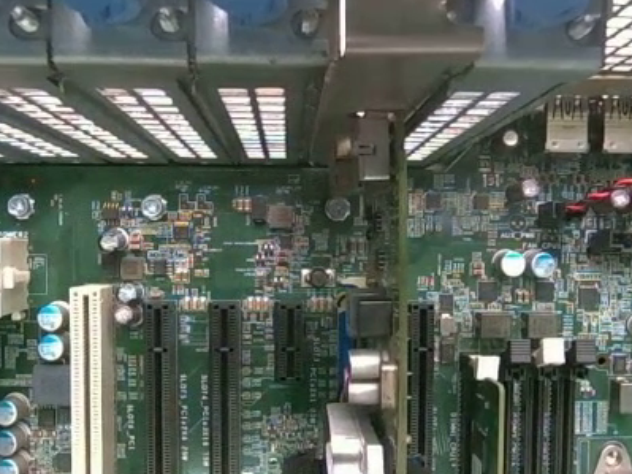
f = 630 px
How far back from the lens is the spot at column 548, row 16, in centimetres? 8.9 centimetres
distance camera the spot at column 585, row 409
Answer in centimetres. 20.4 centimetres
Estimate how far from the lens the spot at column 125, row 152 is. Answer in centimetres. 17.7 centimetres
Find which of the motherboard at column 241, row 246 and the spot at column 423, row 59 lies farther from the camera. the motherboard at column 241, row 246
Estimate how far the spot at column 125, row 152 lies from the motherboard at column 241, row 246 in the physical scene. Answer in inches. 1.8 inches
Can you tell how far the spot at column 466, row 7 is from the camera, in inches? 3.7 inches
